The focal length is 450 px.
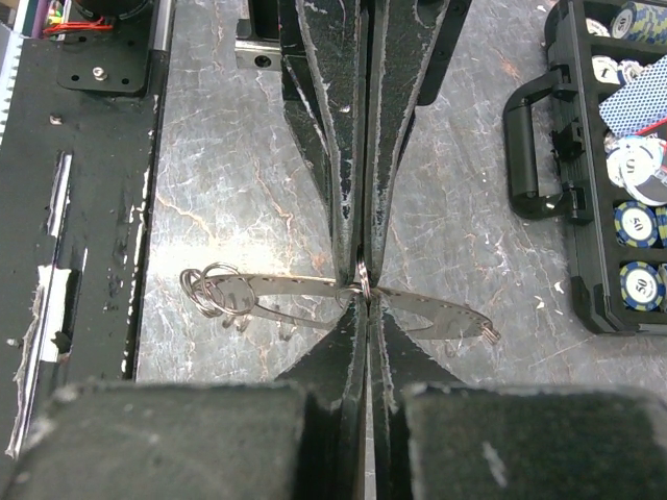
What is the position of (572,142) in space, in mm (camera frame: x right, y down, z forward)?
(205, -92, 367)

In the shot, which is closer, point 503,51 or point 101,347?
point 101,347

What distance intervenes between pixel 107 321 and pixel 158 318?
37mm

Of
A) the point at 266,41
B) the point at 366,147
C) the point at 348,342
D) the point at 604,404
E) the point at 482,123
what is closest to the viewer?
the point at 604,404

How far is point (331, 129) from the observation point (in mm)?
126

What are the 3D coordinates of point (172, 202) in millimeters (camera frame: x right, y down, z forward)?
(-132, -39, 387)

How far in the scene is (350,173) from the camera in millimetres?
128

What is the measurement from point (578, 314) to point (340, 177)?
0.317 metres

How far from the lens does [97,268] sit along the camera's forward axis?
368 mm

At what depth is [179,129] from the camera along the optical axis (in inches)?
15.99

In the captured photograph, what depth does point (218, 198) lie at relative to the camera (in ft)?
1.282

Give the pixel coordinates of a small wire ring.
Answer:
(364, 277)

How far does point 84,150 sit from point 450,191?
1.033ft

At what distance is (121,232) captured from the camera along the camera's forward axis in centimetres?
37.7

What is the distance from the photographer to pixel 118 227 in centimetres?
37.8

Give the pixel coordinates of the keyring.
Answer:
(233, 291)

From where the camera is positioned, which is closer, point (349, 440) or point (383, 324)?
point (349, 440)

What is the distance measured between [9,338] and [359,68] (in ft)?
1.147

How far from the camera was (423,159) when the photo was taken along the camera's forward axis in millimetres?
413
